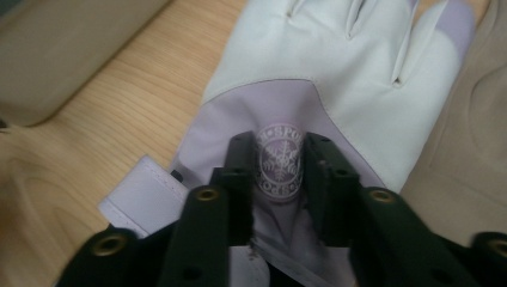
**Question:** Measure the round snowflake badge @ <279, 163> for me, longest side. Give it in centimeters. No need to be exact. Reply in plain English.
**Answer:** The longest visible dimension of the round snowflake badge @ <279, 163> is 3 centimeters.

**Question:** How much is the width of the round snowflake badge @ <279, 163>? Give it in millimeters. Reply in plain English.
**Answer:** The width of the round snowflake badge @ <279, 163> is 17 millimeters.

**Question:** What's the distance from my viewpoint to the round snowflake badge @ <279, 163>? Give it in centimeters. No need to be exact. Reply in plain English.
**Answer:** The round snowflake badge @ <279, 163> has a depth from the camera of 10 centimeters.

